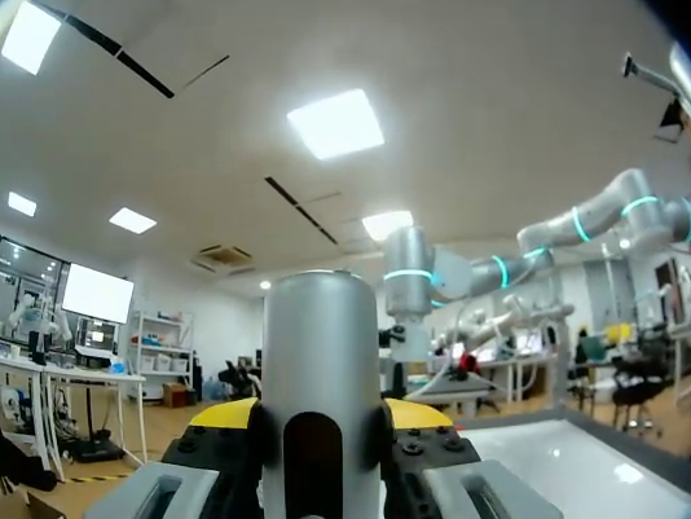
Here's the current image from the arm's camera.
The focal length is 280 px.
the spot at <399, 341> depth value - 0.49 meters.
the spot at <302, 82> compared to the spot at <368, 453>, nearer - The spot at <368, 453>.
the spot at <128, 132> depth estimate - 1.63 meters.
